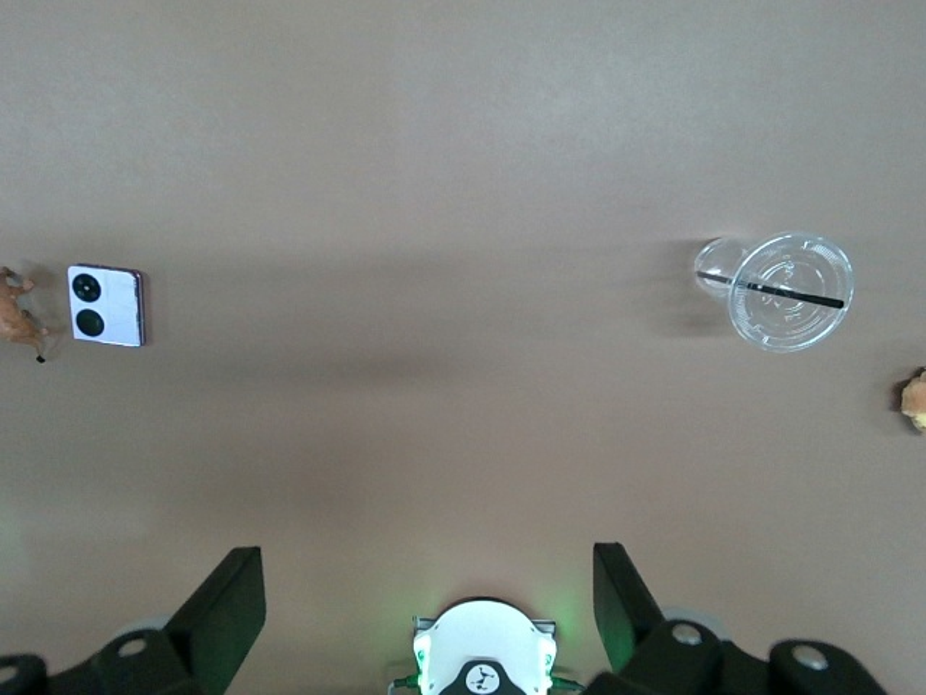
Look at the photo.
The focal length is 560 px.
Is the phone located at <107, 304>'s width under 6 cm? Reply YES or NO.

NO.

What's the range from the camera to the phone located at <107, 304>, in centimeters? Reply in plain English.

Seen from the camera, the phone located at <107, 304> lies at a depth of 60.9 cm.

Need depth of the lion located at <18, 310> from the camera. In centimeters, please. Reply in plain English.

The range from the camera to the lion located at <18, 310> is 61.4 cm.

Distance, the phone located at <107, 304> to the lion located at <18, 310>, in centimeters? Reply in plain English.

The vector from the phone located at <107, 304> to the lion located at <18, 310> has a length of 10.4 cm.

